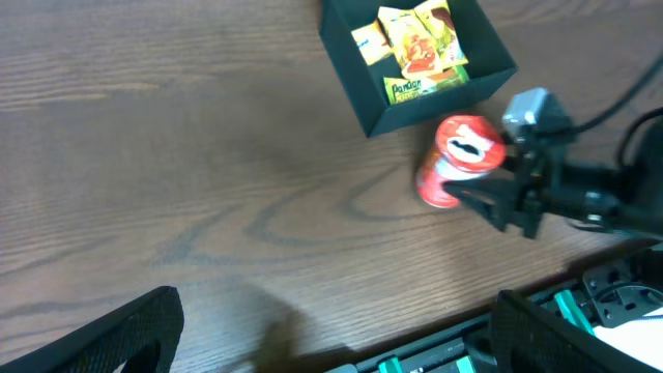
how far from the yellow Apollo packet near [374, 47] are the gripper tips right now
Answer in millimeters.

439 millimeters

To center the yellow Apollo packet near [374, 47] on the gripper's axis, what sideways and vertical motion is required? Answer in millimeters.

right 56 millimeters / up 41 millimeters

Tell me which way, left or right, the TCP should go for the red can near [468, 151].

right

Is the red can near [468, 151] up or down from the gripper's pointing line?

down

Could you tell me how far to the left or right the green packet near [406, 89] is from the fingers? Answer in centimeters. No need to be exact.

right 10 centimeters

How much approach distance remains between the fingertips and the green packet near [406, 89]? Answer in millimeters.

399 millimeters

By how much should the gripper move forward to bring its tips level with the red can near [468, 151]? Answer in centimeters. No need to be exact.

26 centimeters

